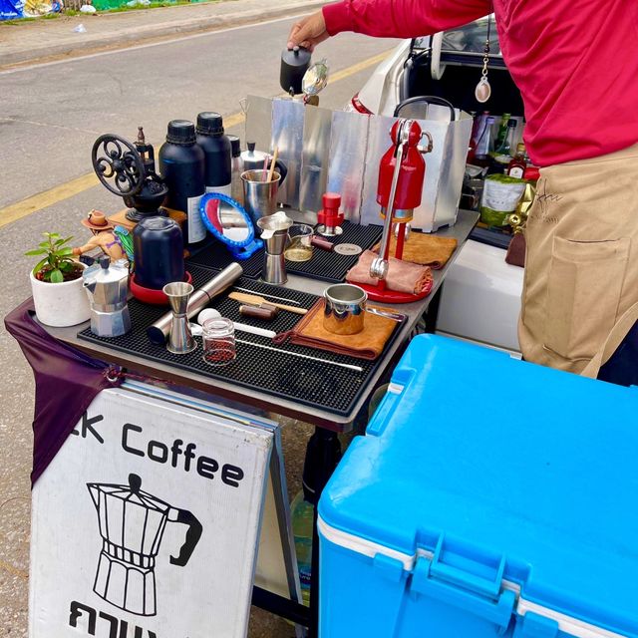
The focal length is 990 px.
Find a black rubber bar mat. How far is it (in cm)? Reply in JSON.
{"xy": [257, 359], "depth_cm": 157.9}
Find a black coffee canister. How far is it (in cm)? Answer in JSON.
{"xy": [184, 175], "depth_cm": 181.0}
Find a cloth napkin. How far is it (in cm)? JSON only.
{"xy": [341, 342], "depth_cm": 160.1}
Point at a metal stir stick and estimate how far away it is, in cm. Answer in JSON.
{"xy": [302, 356], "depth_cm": 158.8}
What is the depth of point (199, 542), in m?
1.620
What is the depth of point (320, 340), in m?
1.608
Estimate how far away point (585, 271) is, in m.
1.689
